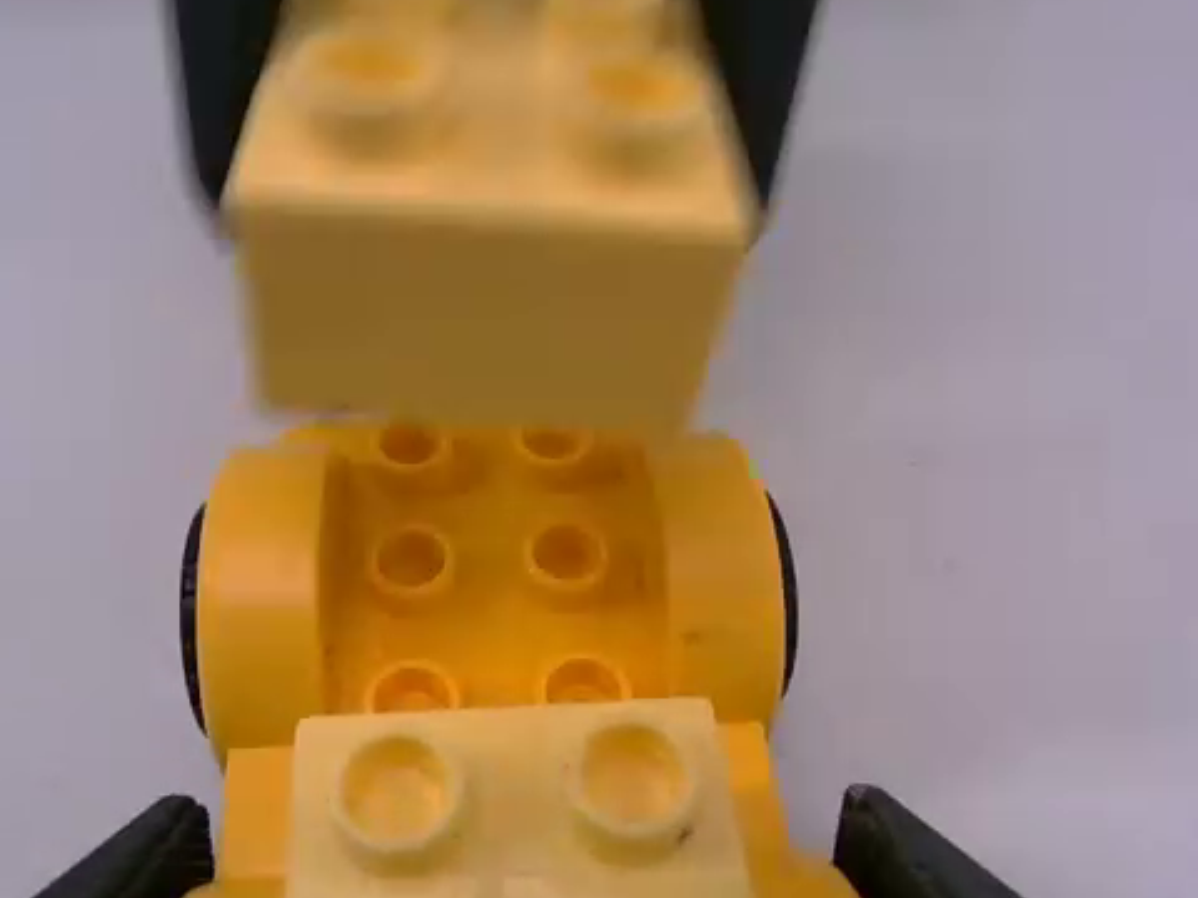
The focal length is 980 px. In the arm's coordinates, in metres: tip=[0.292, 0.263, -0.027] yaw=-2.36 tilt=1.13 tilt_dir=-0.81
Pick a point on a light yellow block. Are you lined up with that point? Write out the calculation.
Light yellow block: at (515, 881)
Spot straight below the gripper: (519, 849)
Error right in the picture ≈ -0.001 m
Error up in the picture ≈ -0.012 m
Picture right, in the arm's axes = (cos(yaw), sin(yaw)) = (cos(-2.36), sin(-2.36)) = (-0.710, -0.704)
Picture up, in the arm's axes = (-sin(yaw), cos(yaw)) = (0.704, -0.710)
Move = error right × picture right + error up × picture up = -0.001 × (-0.710, -0.704) + (-0.012) × (0.704, -0.710) = (-0.008, 0.009) m
Goal = tip + move = (0.292, 0.263) + (-0.008, 0.009) = (0.284, 0.272) m
Length of the move = √((-0.008)² + 0.009²) = 0.012 m
Lined up (within 0.02 m)? 0.012 < 0.02, so yes
